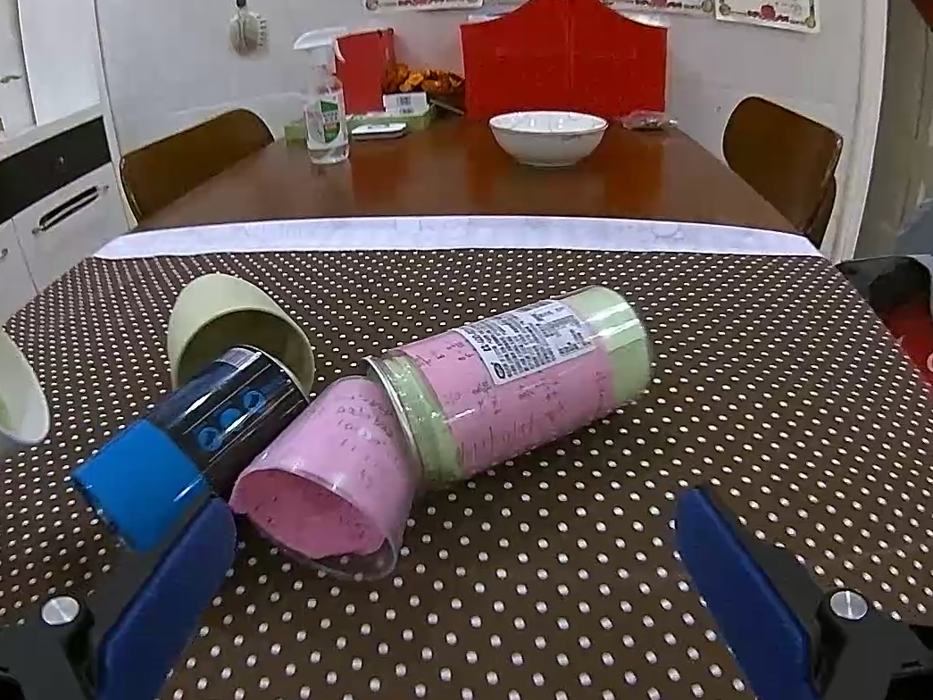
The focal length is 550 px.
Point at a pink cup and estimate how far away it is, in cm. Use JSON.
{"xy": [337, 484], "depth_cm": 18.5}
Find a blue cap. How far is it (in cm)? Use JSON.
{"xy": [141, 483], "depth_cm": 18.7}
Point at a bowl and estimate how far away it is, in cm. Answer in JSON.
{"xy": [548, 136], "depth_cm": 67.9}
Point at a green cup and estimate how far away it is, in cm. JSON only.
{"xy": [238, 341], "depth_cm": 27.0}
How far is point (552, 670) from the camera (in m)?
0.175
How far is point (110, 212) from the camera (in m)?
1.388
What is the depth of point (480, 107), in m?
1.068
